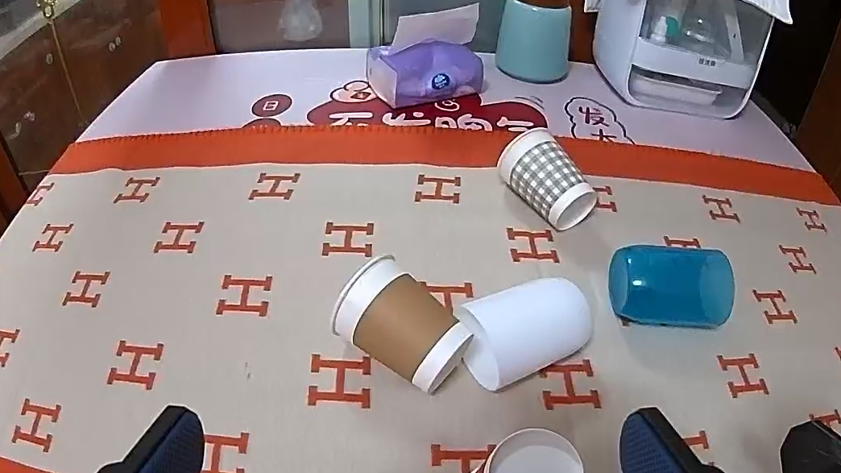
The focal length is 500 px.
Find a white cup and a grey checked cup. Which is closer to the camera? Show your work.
White cup: pixel (530, 332), depth: about 33.1 cm
Grey checked cup: pixel (546, 179), depth: about 44.5 cm
Compare the depths: 33.1 < 44.5
Closer to the camera: white cup
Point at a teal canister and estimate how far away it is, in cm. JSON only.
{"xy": [534, 32], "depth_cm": 63.4}
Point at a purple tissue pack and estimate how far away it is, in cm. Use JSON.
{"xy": [423, 68], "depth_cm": 60.3}
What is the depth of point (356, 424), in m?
0.33
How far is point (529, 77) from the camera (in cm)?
68.9
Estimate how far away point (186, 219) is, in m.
0.47
